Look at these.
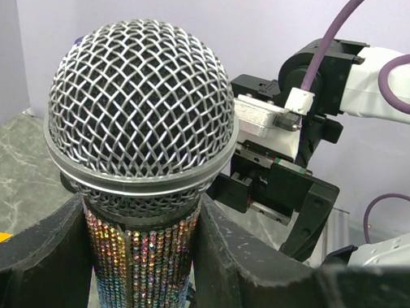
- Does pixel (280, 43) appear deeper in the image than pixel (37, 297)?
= Yes.
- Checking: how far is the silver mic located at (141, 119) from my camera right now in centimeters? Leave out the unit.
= 7.6
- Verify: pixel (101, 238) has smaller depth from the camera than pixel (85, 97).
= No.
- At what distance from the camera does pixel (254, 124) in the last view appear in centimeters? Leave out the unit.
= 29.7
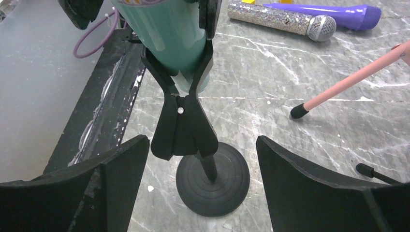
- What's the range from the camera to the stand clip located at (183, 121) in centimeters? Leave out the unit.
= 12.5
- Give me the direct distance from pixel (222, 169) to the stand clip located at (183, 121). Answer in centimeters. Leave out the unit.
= 20.7
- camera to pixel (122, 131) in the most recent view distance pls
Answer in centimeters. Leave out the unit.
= 37.8
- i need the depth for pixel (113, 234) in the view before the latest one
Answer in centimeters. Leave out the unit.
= 9.9
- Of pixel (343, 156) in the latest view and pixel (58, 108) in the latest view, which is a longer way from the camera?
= pixel (58, 108) in the latest view
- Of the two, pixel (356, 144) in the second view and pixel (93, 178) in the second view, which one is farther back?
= pixel (356, 144) in the second view
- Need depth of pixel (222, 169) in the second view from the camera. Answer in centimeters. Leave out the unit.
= 31.3
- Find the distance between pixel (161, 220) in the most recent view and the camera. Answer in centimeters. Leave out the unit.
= 29.4
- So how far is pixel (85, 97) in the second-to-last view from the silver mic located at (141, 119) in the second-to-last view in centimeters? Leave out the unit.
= 1.4
